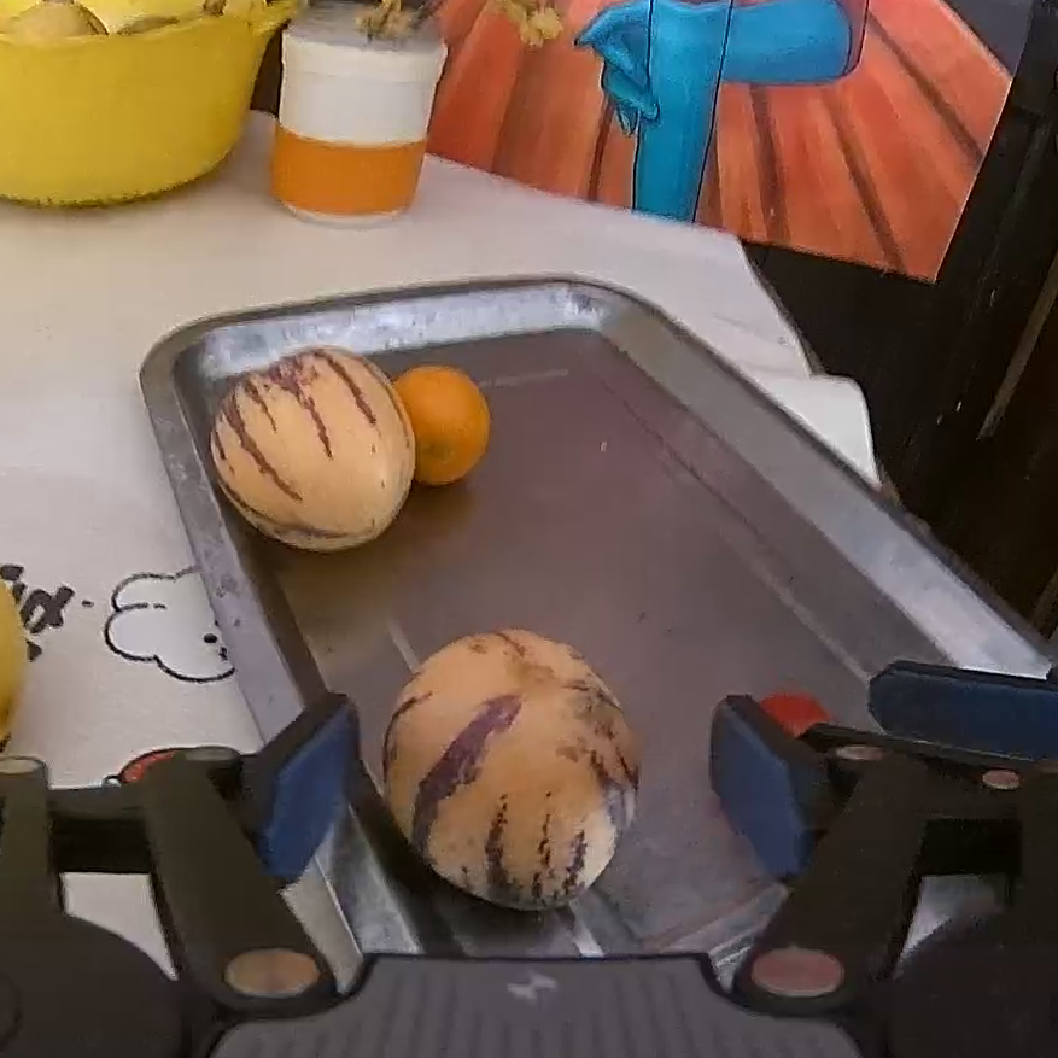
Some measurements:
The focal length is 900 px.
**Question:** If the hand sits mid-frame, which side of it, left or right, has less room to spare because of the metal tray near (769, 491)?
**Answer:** Right.

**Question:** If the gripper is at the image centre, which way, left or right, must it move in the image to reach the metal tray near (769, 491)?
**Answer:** Right.

